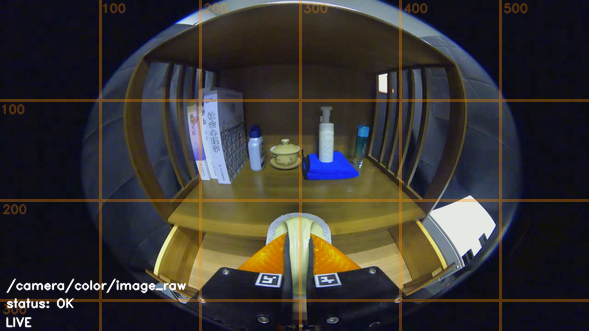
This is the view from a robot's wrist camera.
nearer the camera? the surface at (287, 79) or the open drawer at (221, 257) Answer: open drawer at (221, 257)
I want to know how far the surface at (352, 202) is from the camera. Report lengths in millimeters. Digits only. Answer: 283
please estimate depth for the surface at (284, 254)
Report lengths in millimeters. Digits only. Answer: 98
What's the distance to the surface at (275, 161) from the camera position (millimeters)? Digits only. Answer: 410
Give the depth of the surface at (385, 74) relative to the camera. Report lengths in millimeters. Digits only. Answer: 306
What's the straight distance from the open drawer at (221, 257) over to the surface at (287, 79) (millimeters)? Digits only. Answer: 577
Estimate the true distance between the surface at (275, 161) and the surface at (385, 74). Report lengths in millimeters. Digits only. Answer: 471
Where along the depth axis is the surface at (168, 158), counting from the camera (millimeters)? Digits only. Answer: 228
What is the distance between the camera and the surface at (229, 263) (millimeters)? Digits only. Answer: 241
